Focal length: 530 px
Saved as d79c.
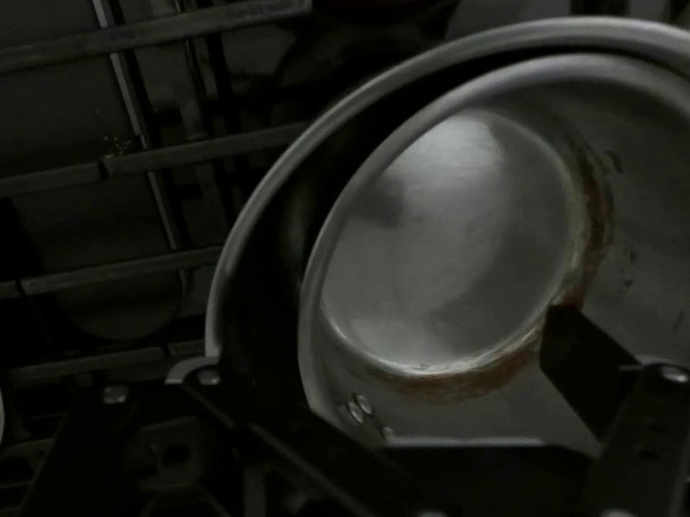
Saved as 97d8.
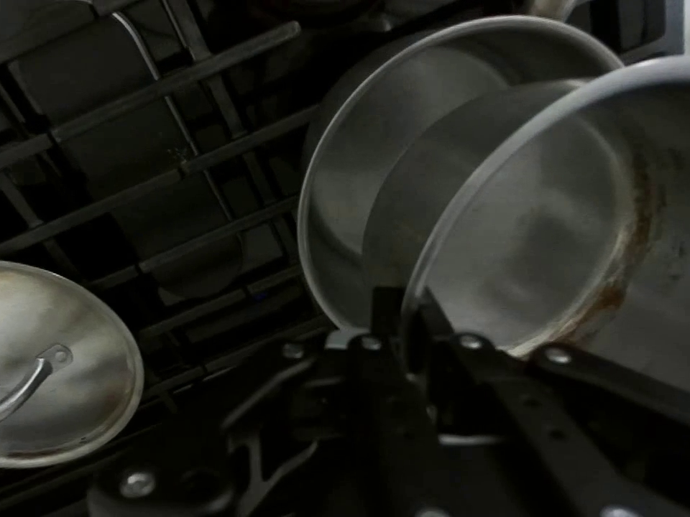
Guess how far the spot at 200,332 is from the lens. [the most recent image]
Roughly 41 cm.
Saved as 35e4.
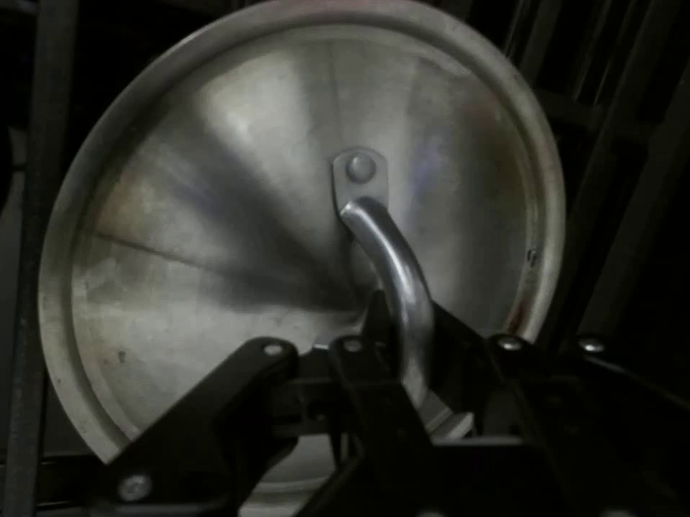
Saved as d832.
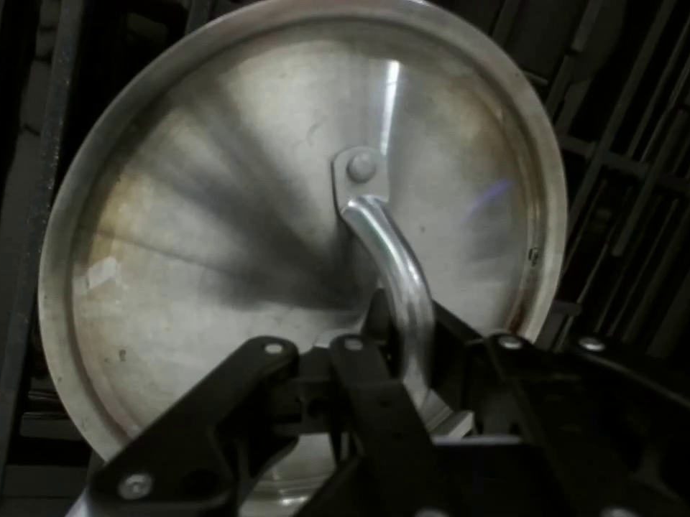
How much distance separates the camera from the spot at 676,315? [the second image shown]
The camera is 21 cm from the spot at 676,315.
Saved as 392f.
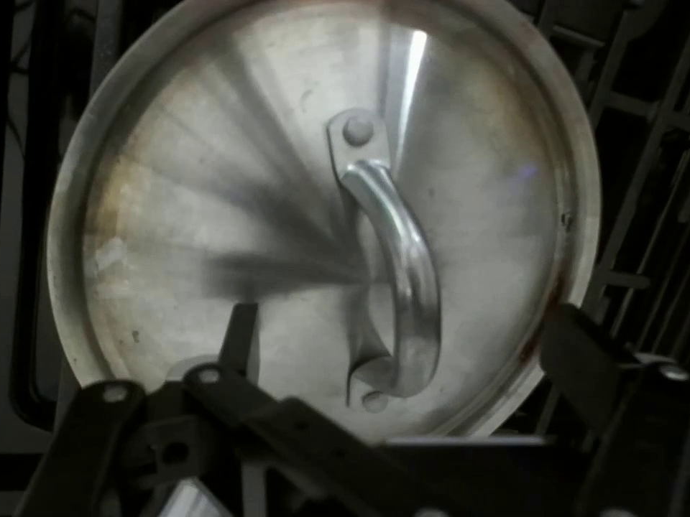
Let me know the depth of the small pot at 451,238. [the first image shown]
The camera is 24 cm from the small pot at 451,238.
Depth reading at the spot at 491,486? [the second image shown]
9 cm from the camera.
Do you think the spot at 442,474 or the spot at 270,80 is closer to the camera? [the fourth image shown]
I'd say the spot at 442,474.
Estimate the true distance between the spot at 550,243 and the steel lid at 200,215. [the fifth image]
Looks like 13 cm.
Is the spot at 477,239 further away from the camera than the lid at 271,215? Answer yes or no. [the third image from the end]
yes
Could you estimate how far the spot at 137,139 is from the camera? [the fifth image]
Looks like 17 cm.
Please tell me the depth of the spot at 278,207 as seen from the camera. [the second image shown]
Its depth is about 37 cm.
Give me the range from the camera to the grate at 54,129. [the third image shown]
Approximately 13 cm.
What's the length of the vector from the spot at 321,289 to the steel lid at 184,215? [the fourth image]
About 5 cm.
